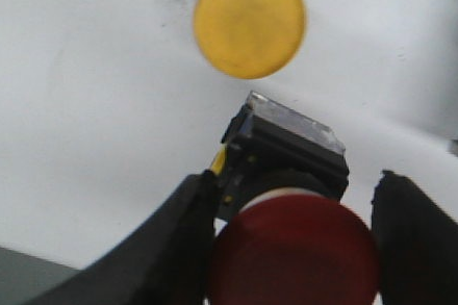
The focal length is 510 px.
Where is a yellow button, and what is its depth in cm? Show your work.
Pixel: (250, 7)
Opposite edges: (197, 3), (302, 38)
Size in the image = √((302 − 197)² + (38 − 3)²) = 111 px
True size ≈ 3.6 cm
Distance = focal length × true size ÷ size in the image = 510 × 3.6 ÷ 111 = 16.5 cm
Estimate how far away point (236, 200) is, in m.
0.152
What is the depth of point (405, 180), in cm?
11.9
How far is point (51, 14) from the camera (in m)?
0.232
